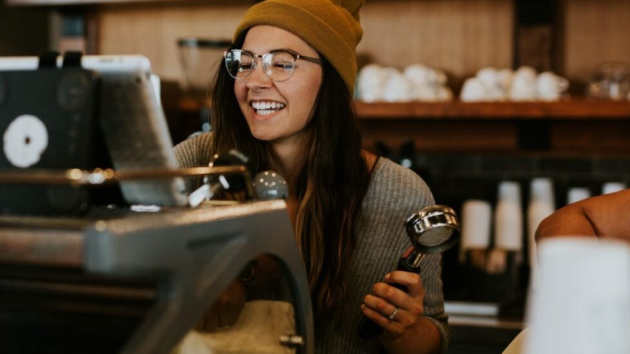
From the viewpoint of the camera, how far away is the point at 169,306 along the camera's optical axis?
0.73 metres

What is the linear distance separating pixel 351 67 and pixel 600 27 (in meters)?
1.52

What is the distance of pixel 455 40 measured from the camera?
2954mm

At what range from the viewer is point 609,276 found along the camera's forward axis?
0.62m

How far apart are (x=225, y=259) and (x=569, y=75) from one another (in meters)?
2.33

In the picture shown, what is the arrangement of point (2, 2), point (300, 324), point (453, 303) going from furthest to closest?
1. point (2, 2)
2. point (453, 303)
3. point (300, 324)

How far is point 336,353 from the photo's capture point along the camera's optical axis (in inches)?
60.0

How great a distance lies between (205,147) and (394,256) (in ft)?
1.66

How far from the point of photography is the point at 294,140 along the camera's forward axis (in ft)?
5.60

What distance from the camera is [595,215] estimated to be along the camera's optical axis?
1539mm

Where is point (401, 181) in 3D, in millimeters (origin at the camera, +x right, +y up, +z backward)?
(185, -10, -1680)

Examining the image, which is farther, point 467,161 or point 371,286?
point 467,161

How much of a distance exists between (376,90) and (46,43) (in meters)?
2.84

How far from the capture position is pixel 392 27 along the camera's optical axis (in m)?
3.01

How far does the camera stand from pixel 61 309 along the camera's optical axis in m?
0.92

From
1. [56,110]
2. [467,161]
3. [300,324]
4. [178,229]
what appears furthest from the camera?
[467,161]

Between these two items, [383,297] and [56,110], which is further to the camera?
[383,297]

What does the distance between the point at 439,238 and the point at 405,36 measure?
196cm

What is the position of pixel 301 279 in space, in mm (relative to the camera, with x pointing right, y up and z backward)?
(-18, -136, -1031)

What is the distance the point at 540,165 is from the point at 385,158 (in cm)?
135

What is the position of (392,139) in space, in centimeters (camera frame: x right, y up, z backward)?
(30, 14, -302)

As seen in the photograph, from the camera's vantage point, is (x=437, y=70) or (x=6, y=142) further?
(x=437, y=70)

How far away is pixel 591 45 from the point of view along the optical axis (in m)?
2.85
